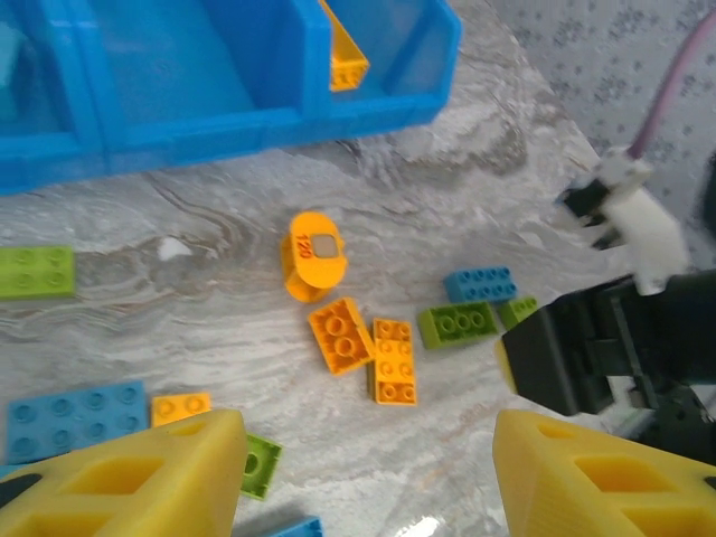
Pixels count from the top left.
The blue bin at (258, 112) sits 0.324 m from the camera.
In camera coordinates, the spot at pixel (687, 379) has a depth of 0.213 m.
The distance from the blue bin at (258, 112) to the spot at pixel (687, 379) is 0.312 m.
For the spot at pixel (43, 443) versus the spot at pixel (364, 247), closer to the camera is the spot at pixel (43, 443).
